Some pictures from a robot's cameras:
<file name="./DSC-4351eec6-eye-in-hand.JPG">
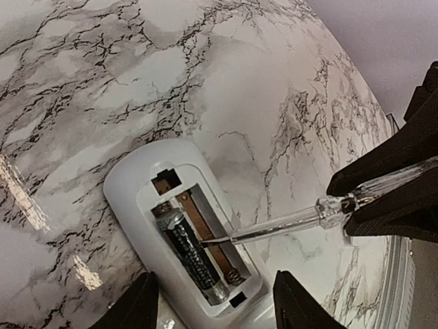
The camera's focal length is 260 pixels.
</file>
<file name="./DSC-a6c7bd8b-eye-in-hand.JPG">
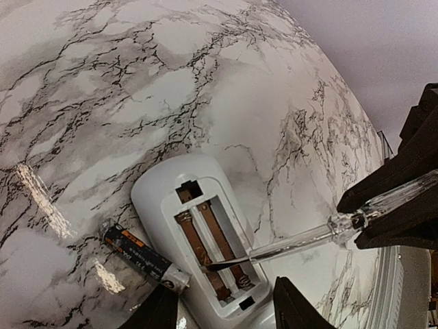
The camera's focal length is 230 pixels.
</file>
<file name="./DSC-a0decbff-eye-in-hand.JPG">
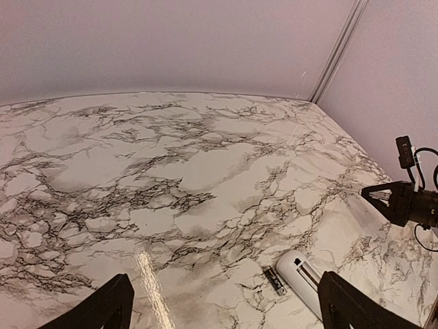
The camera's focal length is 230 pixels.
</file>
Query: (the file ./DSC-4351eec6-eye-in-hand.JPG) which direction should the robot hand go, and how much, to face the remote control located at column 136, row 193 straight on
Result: Left 1.2 in, then up 1.4 in.
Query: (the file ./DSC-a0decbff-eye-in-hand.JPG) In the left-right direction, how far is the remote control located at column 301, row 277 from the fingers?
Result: Right 3.7 in.
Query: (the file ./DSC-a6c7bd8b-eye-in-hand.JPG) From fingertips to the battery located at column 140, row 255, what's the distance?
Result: 1.6 in.
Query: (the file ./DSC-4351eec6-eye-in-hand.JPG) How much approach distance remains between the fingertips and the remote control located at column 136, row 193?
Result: 0.5 in.
